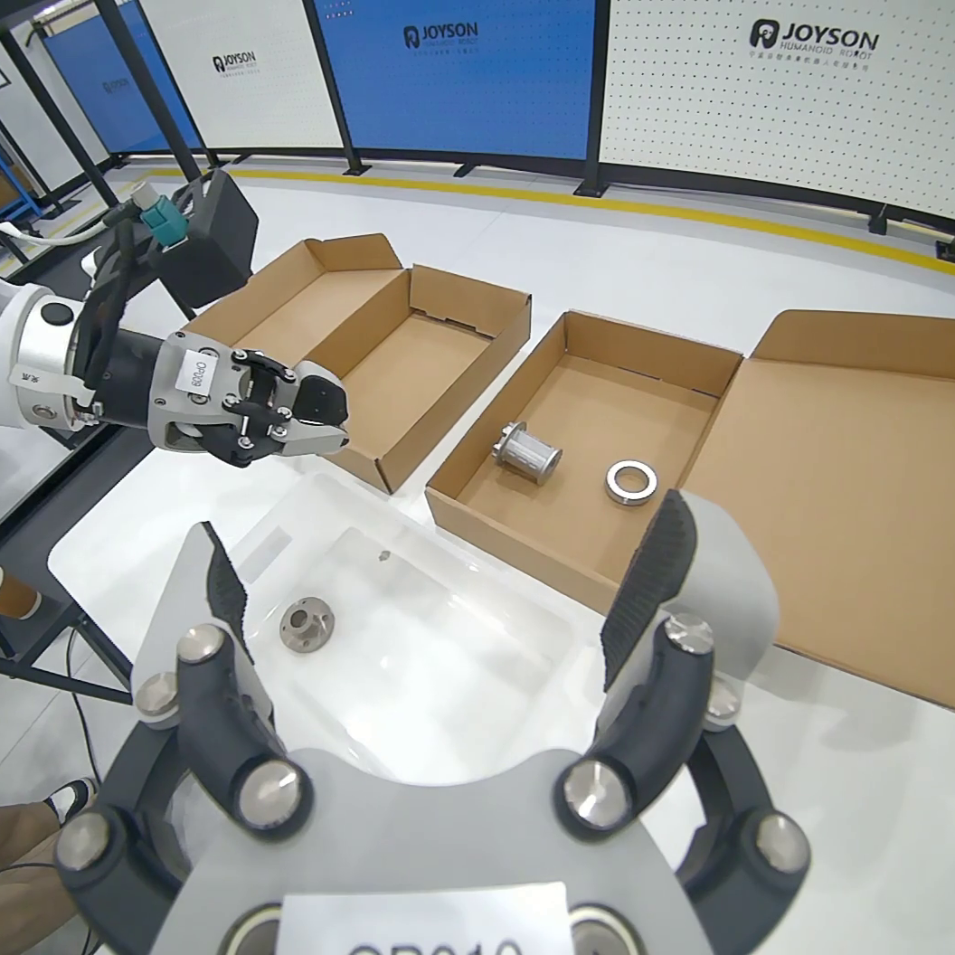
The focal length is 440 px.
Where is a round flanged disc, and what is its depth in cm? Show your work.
Position in the image: (307, 623)
Edges: (281, 638), (332, 613)
Size in pixels = sqrt((332 - 281)^2 + (638 - 613)^2) = 57 px
Real size: about 5.2 cm
Distance from the camera = focal length * real size / size in pixels = 440 * 5.2 / 57 = 40.1 cm
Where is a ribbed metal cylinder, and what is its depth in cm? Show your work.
Position in the image: (527, 456)
Edges: (500, 437), (554, 467)
Size in pixels = sqrt((554 - 500)^2 + (467 - 437)^2) = 62 px
Real size: about 6.4 cm
Distance from the camera = focal length * real size / size in pixels = 440 * 6.4 / 62 = 45.4 cm
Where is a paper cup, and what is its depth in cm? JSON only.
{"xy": [1, 594], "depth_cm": 62.9}
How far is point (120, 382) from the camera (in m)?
0.242
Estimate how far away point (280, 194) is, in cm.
206.5
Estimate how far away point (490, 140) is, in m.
1.559
